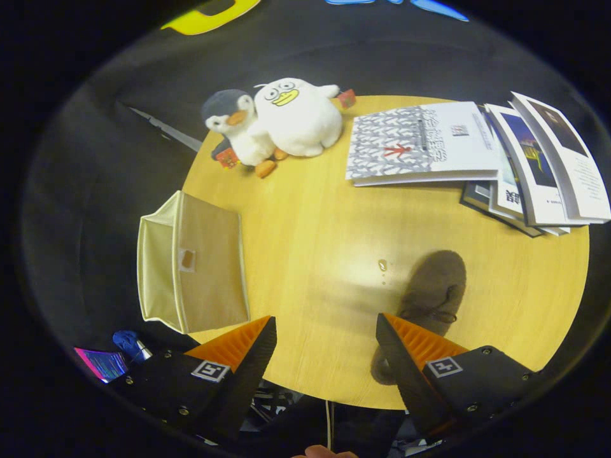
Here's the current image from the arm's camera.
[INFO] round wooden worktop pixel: (x=319, y=254)
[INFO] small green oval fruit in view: Nope.
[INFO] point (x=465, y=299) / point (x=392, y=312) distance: 123 mm.
